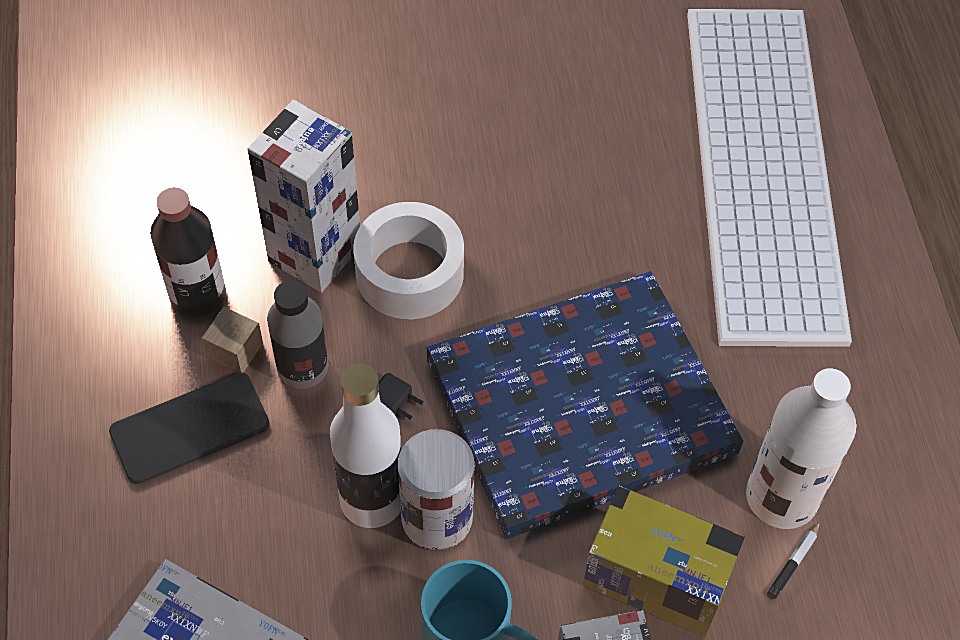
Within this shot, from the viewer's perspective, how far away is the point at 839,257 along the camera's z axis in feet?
5.14

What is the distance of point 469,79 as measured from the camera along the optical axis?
1.69 meters

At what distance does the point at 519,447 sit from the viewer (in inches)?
56.36

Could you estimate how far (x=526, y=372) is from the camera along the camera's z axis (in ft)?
4.83

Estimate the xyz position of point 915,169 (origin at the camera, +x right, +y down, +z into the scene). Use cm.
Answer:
(69.3, -23.9, 244.3)

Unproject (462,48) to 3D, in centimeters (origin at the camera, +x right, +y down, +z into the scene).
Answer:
(-2.0, -30.3, 171.6)

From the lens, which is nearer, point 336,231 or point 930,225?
point 336,231

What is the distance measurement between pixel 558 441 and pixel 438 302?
19.5 cm

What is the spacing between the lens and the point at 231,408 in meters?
1.47

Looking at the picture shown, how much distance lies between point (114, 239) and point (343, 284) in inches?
9.57

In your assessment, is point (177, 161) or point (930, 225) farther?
point (930, 225)

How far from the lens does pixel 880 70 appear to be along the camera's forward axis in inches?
100.27

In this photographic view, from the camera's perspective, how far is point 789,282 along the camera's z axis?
1.54 metres

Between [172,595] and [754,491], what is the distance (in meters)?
0.53

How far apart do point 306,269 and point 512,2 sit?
43.9cm

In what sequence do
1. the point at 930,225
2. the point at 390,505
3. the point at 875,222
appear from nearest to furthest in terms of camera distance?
the point at 390,505, the point at 875,222, the point at 930,225

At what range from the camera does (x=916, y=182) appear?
2.43 metres

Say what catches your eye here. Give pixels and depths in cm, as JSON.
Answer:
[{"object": "box", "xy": [581, 403], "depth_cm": 145.6}]
